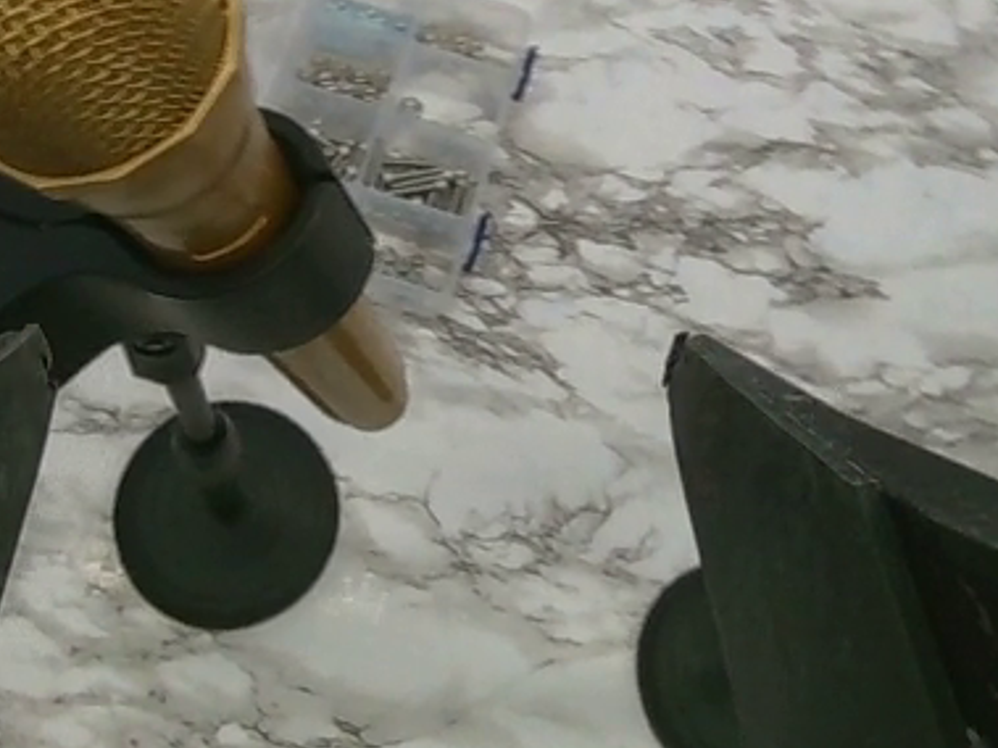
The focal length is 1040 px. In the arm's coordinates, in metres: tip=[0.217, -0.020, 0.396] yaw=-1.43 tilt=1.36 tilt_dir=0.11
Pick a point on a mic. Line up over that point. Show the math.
Mic: pixel (69, 22)
Spot straight below the gripper: (310, 650)
Offset right in the image ~ -0.042 m
Offset up in the image ~ 0.039 m
Image right, in the arm's axes = (cos(yaw), sin(yaw)) = (cos(-1.43), sin(-1.43)) = (0.140, -0.990)
Image up, in the arm's axes = (-sin(yaw), cos(yaw)) = (0.990, 0.140)
Move = offset right * image right + offset up * image up = -0.042 * (0.140, -0.990) + 0.039 * (0.990, 0.140) = (0.033, 0.047) m
Goal = tip + move = (0.217, -0.020) + (0.033, 0.047) = (0.250, 0.027) m
Distance to move = sqrt(0.033**2 + 0.047**2) = 0.057 m
Lined up before moving (within 0.02 m)? 0.057 >= 0.02, so no
